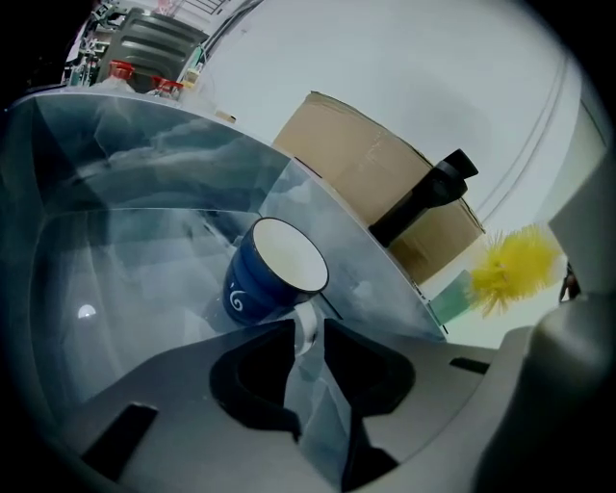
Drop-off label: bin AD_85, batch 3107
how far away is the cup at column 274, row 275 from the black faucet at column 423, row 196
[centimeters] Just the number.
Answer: 24
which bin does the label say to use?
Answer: The label says bin AD_85.
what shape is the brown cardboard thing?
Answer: Rectangular
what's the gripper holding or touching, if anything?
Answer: The white handle of a blue mug is between its fingers.
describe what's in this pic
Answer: A wrist-camera view of a gripper at a blue mug with a white inside in a grey basin, with a black fixture and a yellow bristly brush off to the right.
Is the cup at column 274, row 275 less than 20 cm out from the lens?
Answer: yes
